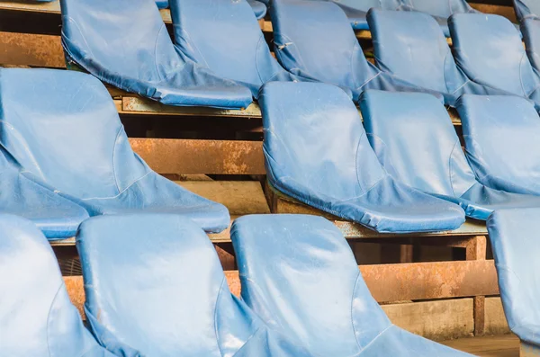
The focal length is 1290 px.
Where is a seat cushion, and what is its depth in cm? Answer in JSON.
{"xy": [339, 163], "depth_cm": 338.9}
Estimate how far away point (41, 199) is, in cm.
294.3
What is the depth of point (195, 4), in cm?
377.1
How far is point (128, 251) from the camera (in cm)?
246.8
